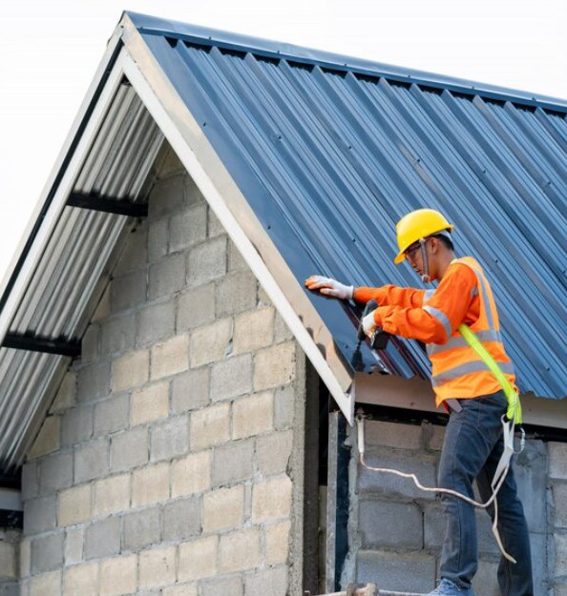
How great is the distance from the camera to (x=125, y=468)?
16.2m

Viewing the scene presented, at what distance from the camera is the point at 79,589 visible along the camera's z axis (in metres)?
16.6

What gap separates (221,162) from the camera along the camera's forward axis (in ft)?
45.5

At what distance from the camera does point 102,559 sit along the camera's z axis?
1628 cm

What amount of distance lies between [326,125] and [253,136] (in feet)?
3.41

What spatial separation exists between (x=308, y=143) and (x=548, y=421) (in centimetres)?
282

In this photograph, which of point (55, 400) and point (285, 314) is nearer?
point (285, 314)

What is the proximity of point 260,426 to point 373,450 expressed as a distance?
1.73 meters

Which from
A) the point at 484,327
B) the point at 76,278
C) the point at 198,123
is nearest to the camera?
the point at 484,327

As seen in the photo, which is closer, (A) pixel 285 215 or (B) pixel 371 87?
(A) pixel 285 215

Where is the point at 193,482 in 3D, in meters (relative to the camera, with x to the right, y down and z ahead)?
(-0.56, 1.15, 15.16)

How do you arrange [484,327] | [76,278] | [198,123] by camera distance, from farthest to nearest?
1. [76,278]
2. [198,123]
3. [484,327]

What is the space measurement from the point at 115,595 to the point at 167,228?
2480 mm

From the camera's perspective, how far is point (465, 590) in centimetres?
1174

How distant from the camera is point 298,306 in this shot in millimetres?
12649

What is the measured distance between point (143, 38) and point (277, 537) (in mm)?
3466

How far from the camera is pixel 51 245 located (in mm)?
16328

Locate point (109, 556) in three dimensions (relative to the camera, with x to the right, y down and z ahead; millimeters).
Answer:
(-1153, 1712, 16181)

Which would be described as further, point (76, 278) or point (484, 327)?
point (76, 278)

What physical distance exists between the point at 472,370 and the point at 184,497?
3.65 metres

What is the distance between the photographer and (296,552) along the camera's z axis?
44.2 ft

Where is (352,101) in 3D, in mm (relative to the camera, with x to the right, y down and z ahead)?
(465, -1322, 16436)

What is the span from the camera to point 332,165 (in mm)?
14880
